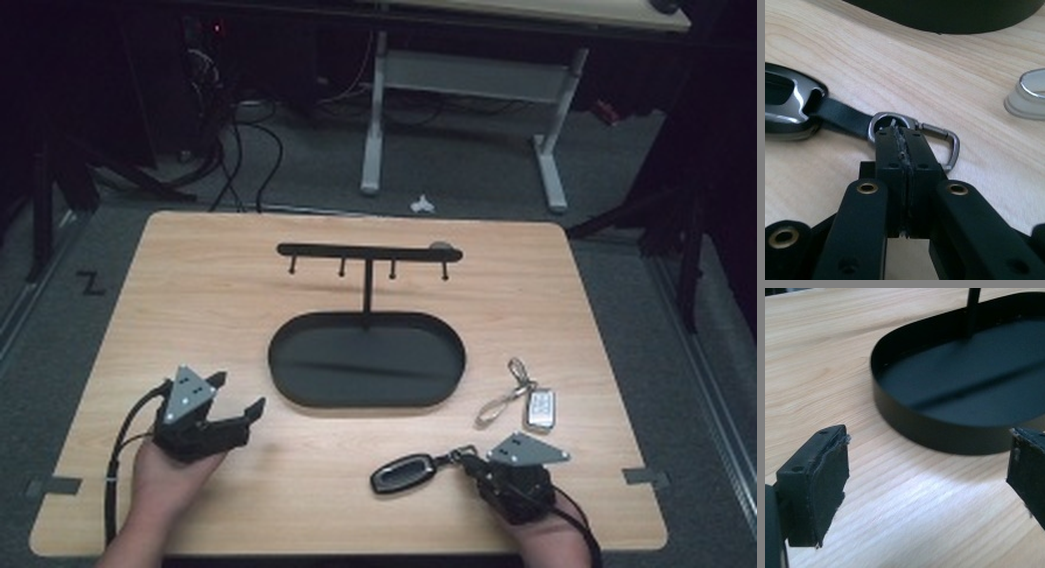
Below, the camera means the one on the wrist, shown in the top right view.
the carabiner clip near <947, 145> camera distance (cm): 12.5
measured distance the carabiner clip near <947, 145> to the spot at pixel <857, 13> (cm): 11.3
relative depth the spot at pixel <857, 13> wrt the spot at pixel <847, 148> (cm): 5.1
